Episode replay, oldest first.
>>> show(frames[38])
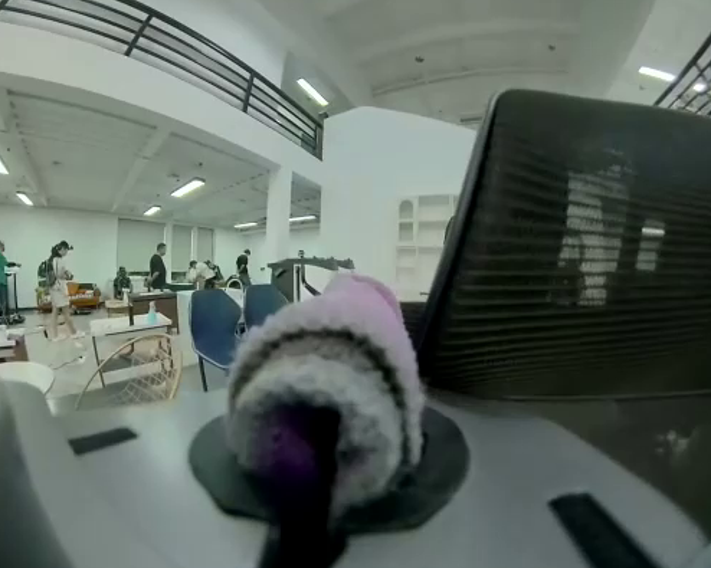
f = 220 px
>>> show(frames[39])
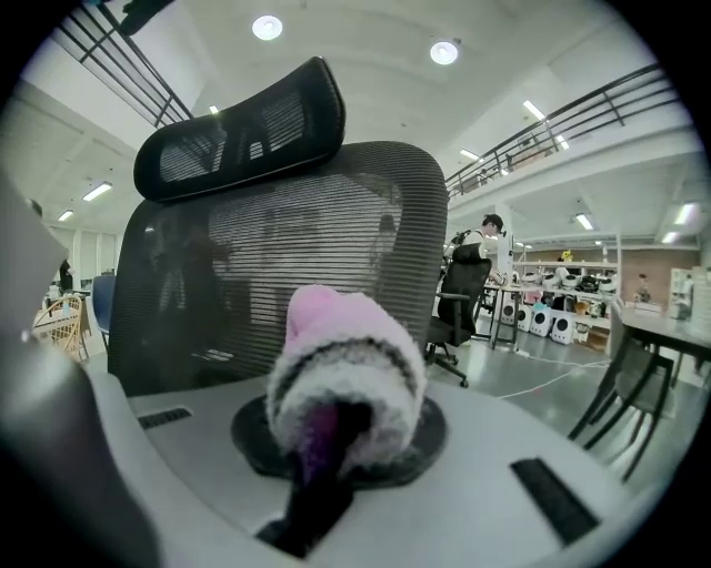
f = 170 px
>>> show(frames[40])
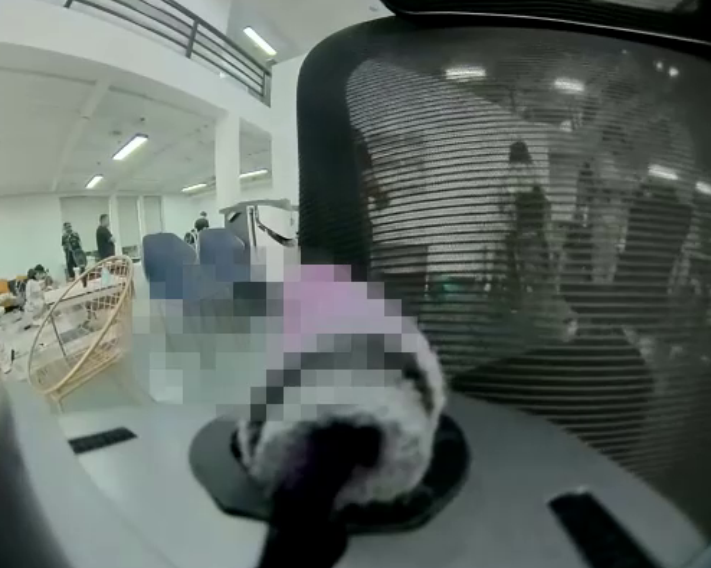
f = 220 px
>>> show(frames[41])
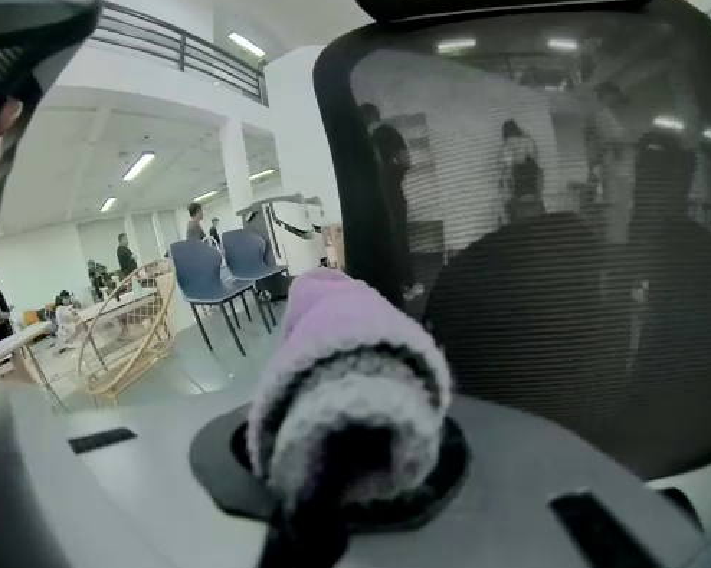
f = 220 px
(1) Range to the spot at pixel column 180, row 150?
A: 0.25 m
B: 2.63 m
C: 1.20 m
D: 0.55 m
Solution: B
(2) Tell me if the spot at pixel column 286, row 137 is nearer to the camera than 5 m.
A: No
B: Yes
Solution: B
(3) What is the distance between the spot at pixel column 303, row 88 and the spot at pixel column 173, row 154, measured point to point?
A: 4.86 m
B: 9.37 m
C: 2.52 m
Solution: C
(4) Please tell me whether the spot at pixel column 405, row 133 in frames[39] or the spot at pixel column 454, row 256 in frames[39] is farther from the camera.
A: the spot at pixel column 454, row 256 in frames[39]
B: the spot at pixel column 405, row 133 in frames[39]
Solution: B
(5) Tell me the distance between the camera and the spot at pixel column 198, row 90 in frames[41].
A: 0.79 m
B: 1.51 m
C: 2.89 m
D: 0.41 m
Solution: B
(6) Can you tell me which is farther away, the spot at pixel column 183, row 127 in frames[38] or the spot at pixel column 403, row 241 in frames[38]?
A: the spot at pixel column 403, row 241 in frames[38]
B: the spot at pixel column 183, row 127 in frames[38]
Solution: A
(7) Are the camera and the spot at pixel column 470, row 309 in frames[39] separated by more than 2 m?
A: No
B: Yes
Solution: A
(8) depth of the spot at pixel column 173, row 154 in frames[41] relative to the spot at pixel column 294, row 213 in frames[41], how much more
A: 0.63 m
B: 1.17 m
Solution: A
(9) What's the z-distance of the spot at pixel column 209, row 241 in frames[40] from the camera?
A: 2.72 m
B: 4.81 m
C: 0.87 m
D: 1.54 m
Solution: D
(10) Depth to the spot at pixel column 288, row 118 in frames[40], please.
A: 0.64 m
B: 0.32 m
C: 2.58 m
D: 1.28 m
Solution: C
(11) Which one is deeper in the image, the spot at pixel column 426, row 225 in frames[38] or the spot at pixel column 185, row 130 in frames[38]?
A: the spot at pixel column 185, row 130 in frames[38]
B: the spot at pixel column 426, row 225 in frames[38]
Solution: B
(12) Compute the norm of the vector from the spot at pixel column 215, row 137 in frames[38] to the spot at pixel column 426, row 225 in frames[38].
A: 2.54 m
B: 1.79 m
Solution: A
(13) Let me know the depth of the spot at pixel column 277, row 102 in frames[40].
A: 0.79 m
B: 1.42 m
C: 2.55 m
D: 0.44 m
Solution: C
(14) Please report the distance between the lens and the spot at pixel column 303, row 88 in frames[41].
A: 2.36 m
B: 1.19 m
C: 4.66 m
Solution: A
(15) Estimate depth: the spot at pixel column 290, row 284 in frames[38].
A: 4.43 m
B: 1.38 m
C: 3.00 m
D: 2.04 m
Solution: D
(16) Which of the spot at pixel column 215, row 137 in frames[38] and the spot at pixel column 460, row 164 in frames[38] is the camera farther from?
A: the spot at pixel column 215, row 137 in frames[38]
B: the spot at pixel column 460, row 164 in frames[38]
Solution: B
